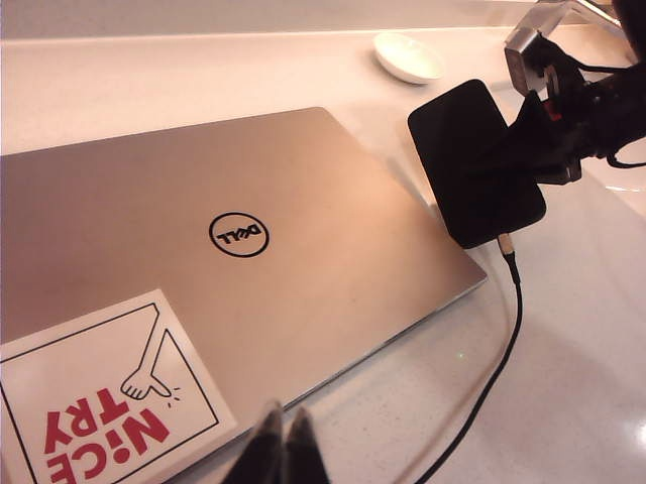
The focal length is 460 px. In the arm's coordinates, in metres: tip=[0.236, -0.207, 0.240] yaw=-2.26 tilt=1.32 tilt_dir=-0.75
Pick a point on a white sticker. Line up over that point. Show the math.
White sticker: pixel (96, 403)
Where the gripper would land: below the image
Offset right in the image ≈ -0.067 m
Offset up in the image ≈ 0.059 m
Image right, in the arm's axes = (cos(yaw), sin(yaw)) = (cos(-2.26), sin(-2.26)) = (-0.636, -0.772)
Image up, in the arm's axes = (-sin(yaw), cos(yaw)) = (0.772, -0.636)
Move = offset right · image right + offset up · image up = -0.067 · (-0.636, -0.772) + 0.059 · (0.772, -0.636) = (0.088, 0.014) m
New position = tip + move = (0.236, -0.207) + (0.088, 0.014) = (0.324, -0.193) m
Distance to move = √(0.088² + 0.014²) = 0.089 m
Lined up before the move (within 0.02 m)? 0.089 ≥ 0.02, so no
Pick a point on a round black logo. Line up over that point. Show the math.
Round black logo: pixel (239, 235)
Where the gripper would land: below the image
Offset right in the image ≈ -0.021 m
Offset up in the image ≈ 0.182 m
Image right, in the arm's axes = (cos(yaw), sin(yaw)) = (cos(-2.26), sin(-2.26)) = (-0.636, -0.772)
Image up, in the arm's axes = (-sin(yaw), cos(yaw)) = (0.772, -0.636)
Move = offset right · image right + offset up · image up = -0.021 · (-0.636, -0.772) + 0.182 · (0.772, -0.636) = (0.154, -0.100) m
New position = tip + move = (0.236, -0.207) + (0.154, -0.100) = (0.390, -0.307) m
Distance to move = √(0.154² + (-0.100)²) = 0.184 m
Lined up before the move (within 0.02 m)? 0.184 ≥ 0.02, so no
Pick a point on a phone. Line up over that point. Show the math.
Phone: pixel (474, 160)
Where the gripper would land: below the image
Offset right in the image ≈ 0.163 m
Offset up in the image ≈ 0.304 m
Image right, in the arm's axes = (cos(yaw), sin(yaw)) = (cos(-2.26), sin(-2.26)) = (-0.636, -0.772)
Image up, in the arm's axes = (-sin(yaw), cos(yaw)) = (0.772, -0.636)
Move = offset right · image right + offset up · image up = 0.163 · (-0.636, -0.772) + 0.304 · (0.772, -0.636) = (0.131, -0.319) m
New position = tip + move = (0.236, -0.207) + (0.131, -0.319) = (0.367, -0.526) m
Distance to move = √(0.131² + (-0.319)²) = 0.345 m
Lined up before the move (within 0.02 m)? 0.345 ≥ 0.02, so no
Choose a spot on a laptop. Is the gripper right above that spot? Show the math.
Laptop: pixel (221, 252)
Where the gripper would land: below the image
Offset right in the image ≈ -0.030 m
Offset up in the image ≈ 0.165 m
Image right, in the arm's axes = (cos(yaw), sin(yaw)) = (cos(-2.26), sin(-2.26)) = (-0.636, -0.772)
Image up, in the arm's axes = (-sin(yaw), cos(yaw)) = (0.772, -0.636)
Move = offset right · image right + offset up · image up = -0.030 · (-0.636, -0.772) + 0.165 · (0.772, -0.636) = (0.146, -0.082) m
New position = tip + move = (0.236, -0.207) + (0.146, -0.082) = (0.382, -0.289) m
Distance to move = √(0.146² + (-0.082)²) = 0.167 m
Lined up (within 0.02 m)? 0.167 ≥ 0.02, so no
